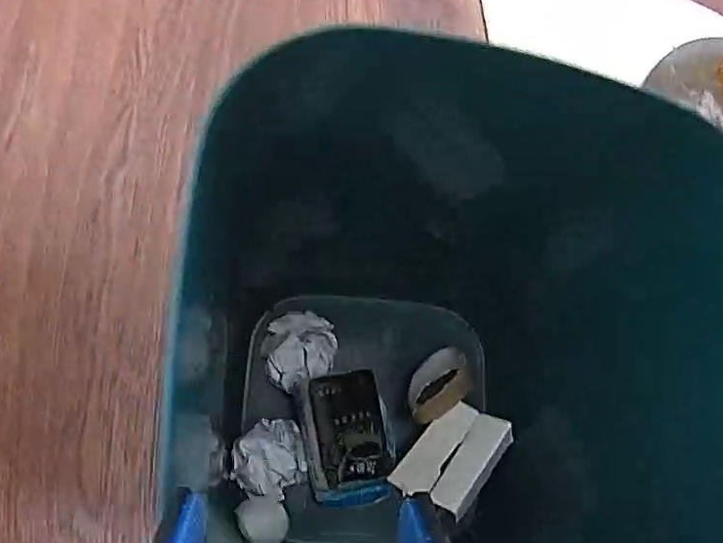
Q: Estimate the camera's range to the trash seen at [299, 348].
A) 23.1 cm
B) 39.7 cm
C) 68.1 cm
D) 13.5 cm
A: B
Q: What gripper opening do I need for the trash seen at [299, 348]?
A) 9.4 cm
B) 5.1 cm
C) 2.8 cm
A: B
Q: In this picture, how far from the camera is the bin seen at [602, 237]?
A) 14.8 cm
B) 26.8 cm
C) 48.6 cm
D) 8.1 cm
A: B
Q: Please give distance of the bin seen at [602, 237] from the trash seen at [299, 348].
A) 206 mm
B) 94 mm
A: A
